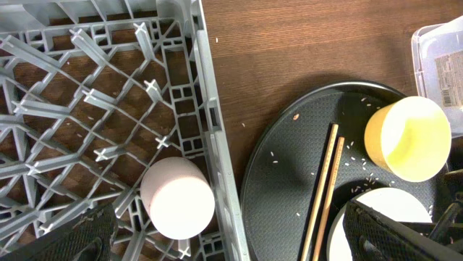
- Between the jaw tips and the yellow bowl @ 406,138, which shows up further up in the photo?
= The yellow bowl @ 406,138.
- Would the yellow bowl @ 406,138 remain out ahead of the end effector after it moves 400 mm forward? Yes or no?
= No.
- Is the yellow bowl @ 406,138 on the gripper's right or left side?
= right
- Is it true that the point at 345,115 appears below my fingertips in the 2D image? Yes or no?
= No.
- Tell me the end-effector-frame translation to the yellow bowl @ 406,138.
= Right by 273 mm, down by 97 mm, forward by 251 mm.
